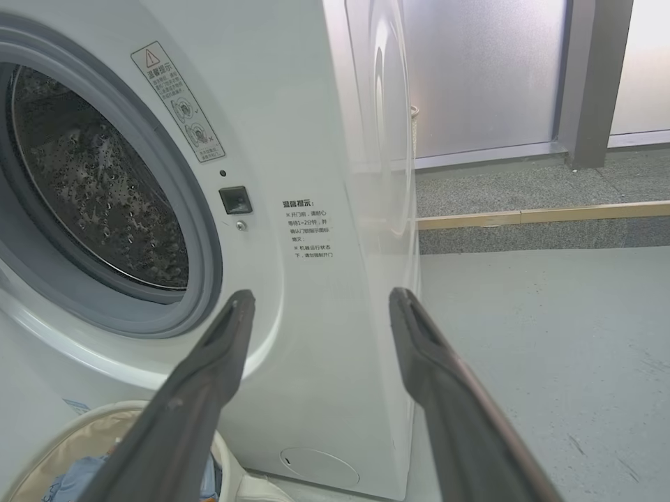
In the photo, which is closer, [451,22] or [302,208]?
[302,208]

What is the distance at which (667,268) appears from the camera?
0.699 meters

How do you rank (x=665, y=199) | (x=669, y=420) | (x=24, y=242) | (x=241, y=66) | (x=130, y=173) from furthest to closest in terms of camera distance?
1. (x=665, y=199)
2. (x=130, y=173)
3. (x=669, y=420)
4. (x=24, y=242)
5. (x=241, y=66)

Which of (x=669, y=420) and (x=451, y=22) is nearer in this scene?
(x=669, y=420)

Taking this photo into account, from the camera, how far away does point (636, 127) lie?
0.904 m

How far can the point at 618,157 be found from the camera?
897 millimetres

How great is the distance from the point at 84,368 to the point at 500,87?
1.094 metres

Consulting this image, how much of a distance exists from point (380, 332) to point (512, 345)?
17.96 inches

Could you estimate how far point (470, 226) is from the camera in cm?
82.3

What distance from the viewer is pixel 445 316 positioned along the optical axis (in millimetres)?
709

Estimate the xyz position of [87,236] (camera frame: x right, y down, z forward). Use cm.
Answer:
(-34.8, -2.0, 46.7)

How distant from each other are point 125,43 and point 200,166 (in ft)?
0.284

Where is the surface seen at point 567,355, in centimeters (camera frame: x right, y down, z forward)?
(39.1, 17.6, 58.7)

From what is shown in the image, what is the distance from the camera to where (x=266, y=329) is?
1.039 feet

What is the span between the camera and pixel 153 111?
0.229m

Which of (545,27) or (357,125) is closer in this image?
(357,125)

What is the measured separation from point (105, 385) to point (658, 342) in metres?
0.858

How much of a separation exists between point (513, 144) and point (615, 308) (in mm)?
541

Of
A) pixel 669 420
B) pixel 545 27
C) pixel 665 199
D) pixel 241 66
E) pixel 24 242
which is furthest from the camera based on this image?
pixel 545 27

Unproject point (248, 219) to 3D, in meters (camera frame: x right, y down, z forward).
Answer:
(-0.065, -0.023, 0.258)

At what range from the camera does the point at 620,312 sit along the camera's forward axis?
0.636 m

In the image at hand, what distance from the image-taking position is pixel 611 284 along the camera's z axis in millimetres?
692

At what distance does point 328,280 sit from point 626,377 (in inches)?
22.21
